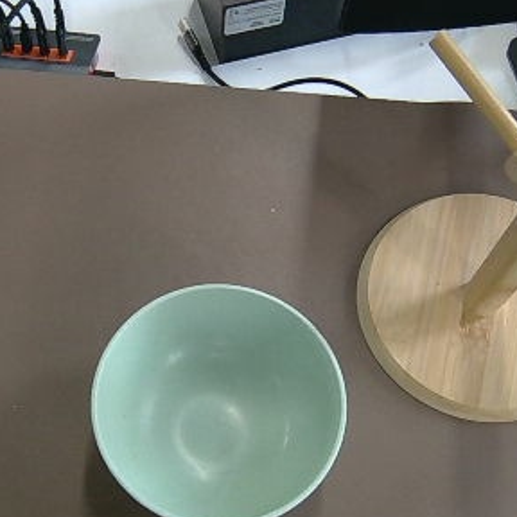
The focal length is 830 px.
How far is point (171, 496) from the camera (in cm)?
44.1
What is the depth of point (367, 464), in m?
0.480
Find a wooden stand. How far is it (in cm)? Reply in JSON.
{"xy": [478, 293], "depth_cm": 48.2}
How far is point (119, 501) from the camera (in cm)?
47.2
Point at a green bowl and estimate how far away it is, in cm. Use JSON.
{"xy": [219, 386], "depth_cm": 48.2}
